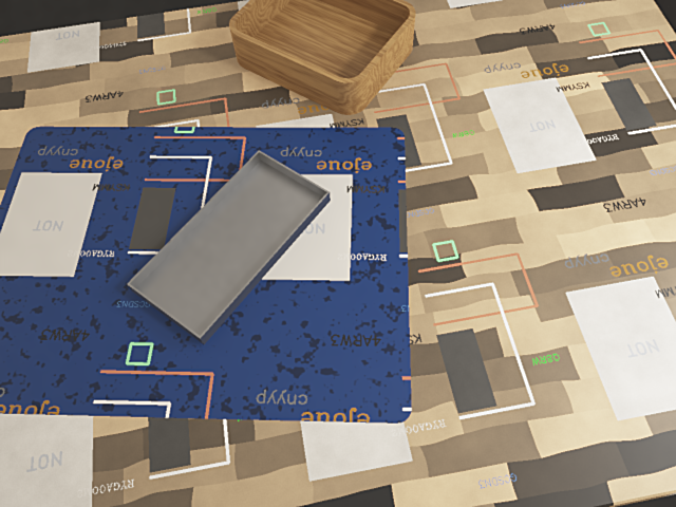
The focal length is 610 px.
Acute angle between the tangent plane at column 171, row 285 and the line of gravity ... 90°
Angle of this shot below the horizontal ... 61°
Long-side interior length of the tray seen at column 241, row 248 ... 8.2 in
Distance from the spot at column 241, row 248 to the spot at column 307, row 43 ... 12.4 in
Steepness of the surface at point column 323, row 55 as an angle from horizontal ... 0°
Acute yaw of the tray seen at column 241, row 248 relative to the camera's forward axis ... 40°
